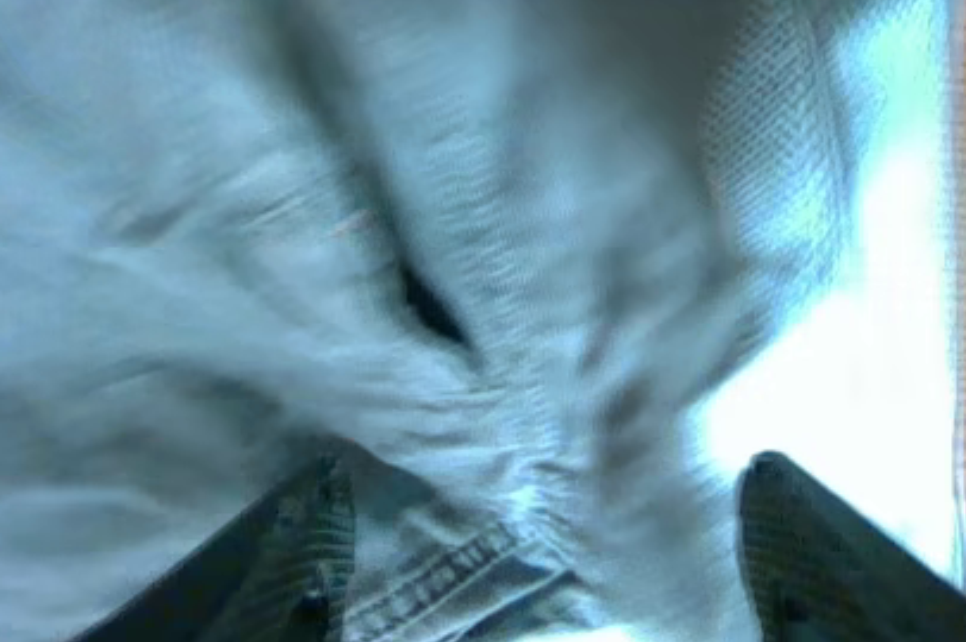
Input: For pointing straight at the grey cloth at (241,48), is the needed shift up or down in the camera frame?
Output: Up
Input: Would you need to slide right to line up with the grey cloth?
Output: Nope
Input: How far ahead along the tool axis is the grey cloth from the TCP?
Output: 4.4 inches
